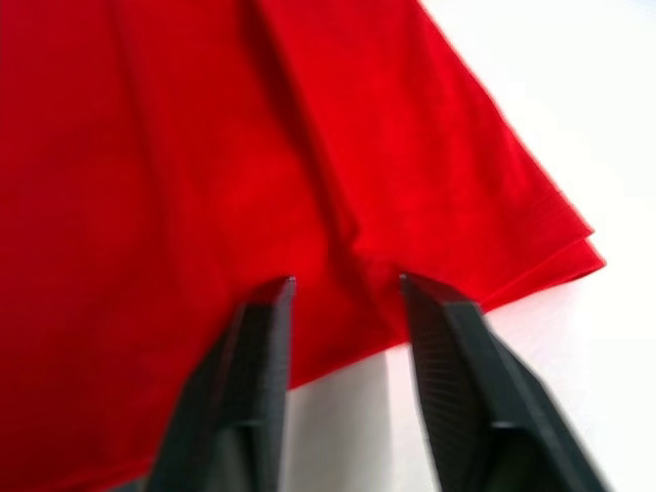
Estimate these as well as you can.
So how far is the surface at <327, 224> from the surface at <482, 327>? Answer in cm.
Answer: 5.5
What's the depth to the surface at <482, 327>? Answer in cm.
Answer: 6.8
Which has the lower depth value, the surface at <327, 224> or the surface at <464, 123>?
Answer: surface at <327, 224>
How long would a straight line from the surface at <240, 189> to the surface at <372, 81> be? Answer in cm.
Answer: 6.9
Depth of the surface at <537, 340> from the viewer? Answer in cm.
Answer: 10.9
